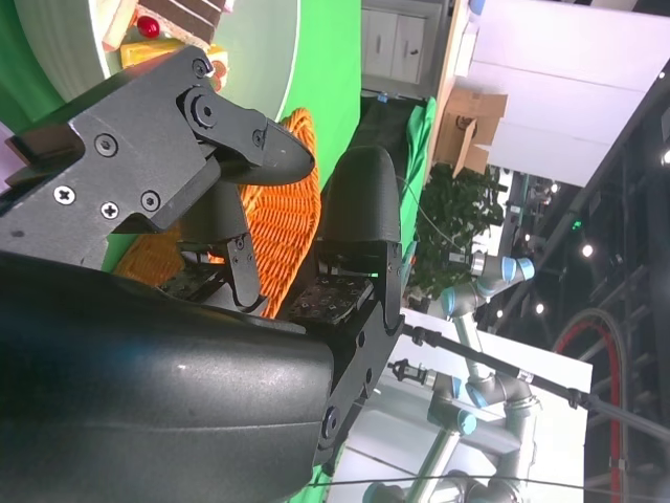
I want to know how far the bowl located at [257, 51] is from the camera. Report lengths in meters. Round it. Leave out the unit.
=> 0.3
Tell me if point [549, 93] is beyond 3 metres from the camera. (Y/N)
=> N
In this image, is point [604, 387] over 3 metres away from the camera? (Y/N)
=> Y
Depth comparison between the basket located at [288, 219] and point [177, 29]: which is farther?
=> basket located at [288, 219]
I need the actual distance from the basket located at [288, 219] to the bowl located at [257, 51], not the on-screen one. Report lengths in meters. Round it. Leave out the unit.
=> 0.2
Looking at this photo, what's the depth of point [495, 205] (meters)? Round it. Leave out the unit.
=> 4.5
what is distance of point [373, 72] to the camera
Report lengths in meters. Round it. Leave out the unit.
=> 2.2
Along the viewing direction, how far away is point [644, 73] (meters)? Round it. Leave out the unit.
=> 2.1
